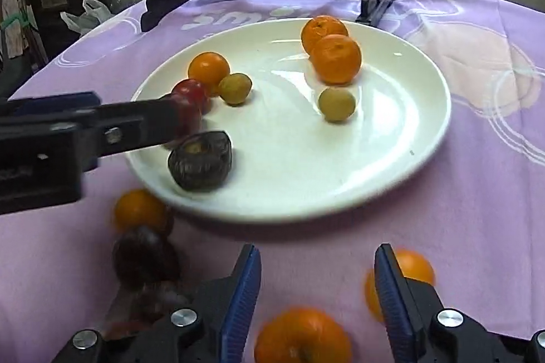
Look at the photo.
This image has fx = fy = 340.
Should the photographer's focus distance for the small yellow-green fruit at x=337, y=104 be set nearer or farther compared with that for the loose orange at x=303, y=350? -> farther
Scrolling through this picture from its lower end, which of the loose orange at x=303, y=350 or the small yellow-green fruit at x=337, y=104 do you come across first? -> the loose orange
